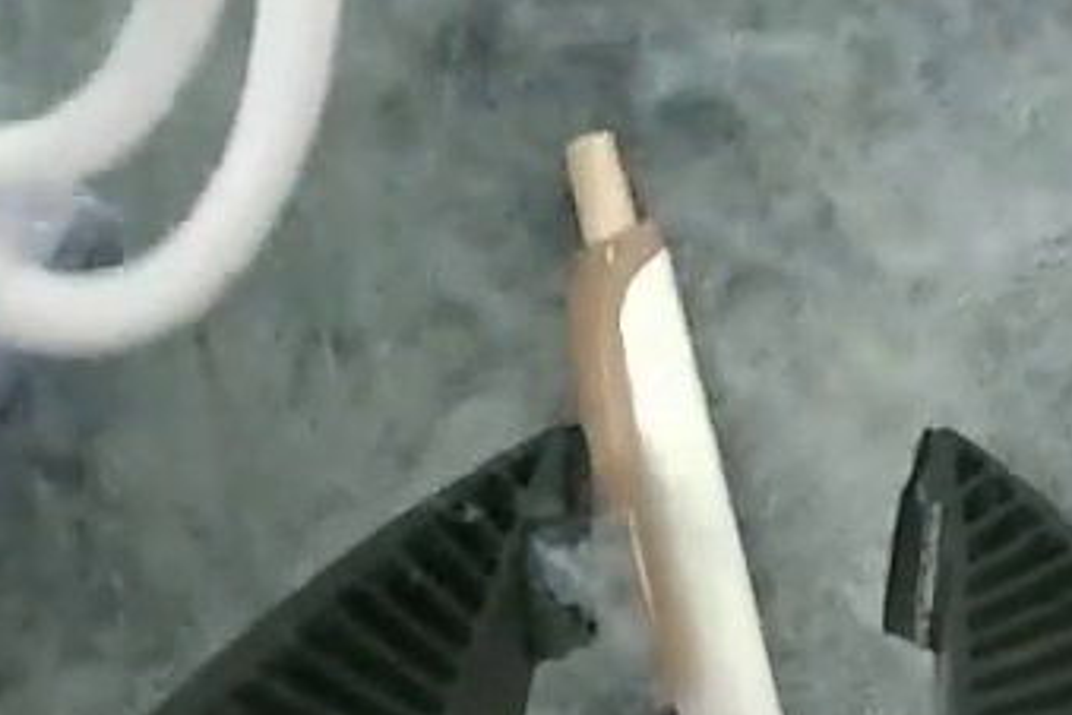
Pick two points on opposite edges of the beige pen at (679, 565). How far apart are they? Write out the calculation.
Real span ≈ 1.1 cm
Endpoints: (641, 575), (743, 550)
Span in pixels = √((743 - 641)² + (575 - 550)²) = 105 px
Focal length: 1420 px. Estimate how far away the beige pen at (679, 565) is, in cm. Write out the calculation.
Distance from the camera = focal length × real span / span in pixels = 1420 × 1.1 / 105 = 14.9 cm
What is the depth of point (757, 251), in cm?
16.3
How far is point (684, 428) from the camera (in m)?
0.152
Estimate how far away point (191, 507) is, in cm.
14.7
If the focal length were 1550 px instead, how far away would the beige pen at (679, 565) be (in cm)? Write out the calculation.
Distance from the camera = focal length × real span / span in pixels = 1550 × 1.1 / 105 = 16.2 cm
